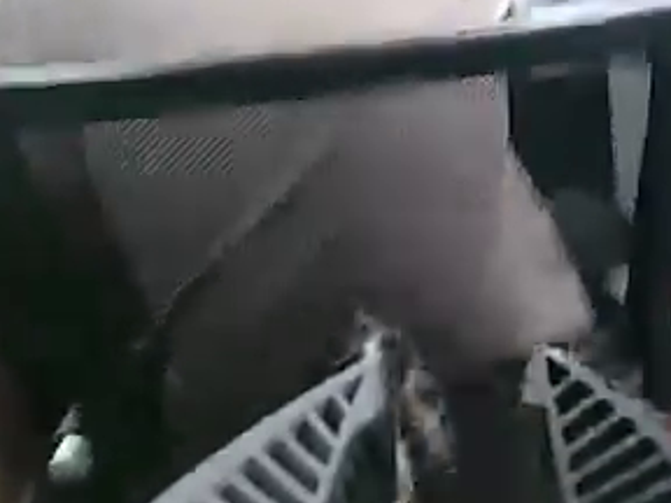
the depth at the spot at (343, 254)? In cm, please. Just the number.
76.9
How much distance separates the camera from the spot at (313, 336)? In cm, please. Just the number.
81.1
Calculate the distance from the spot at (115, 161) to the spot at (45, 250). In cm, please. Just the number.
7.6
